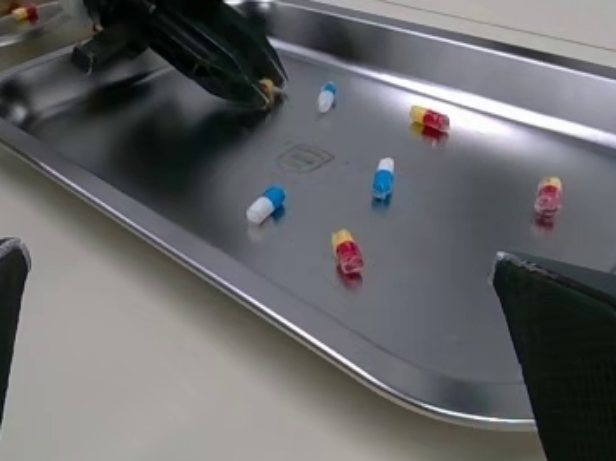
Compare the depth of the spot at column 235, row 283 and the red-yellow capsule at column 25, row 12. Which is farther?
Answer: the red-yellow capsule at column 25, row 12
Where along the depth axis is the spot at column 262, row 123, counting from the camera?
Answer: about 334 millimetres
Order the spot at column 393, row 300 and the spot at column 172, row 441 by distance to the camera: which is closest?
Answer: the spot at column 172, row 441
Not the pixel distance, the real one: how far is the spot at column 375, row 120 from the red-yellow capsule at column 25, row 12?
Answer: about 289 millimetres
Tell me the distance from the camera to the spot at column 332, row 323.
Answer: about 189 millimetres
